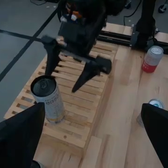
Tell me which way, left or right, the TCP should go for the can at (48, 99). left
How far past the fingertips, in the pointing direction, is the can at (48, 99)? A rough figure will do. 7 inches
